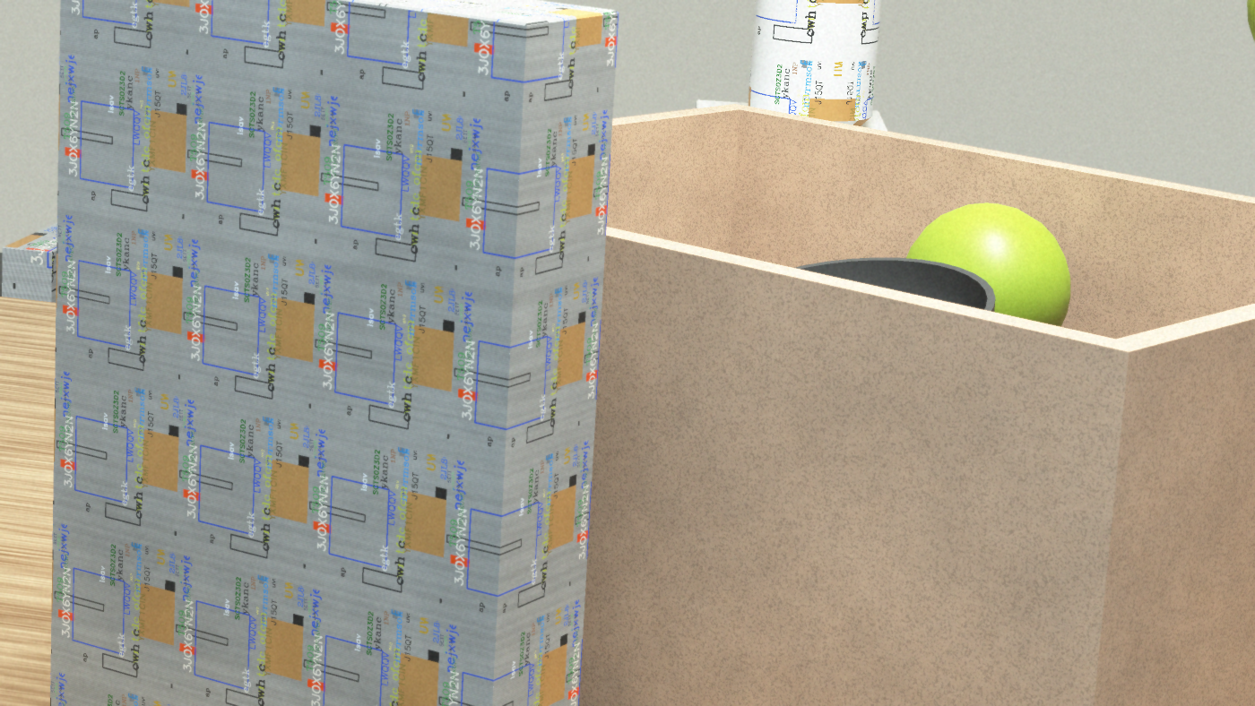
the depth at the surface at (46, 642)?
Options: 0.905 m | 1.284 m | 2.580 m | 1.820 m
1.284 m

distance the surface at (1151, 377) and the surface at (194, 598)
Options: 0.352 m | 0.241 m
0.352 m

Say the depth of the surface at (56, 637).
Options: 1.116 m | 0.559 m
1.116 m

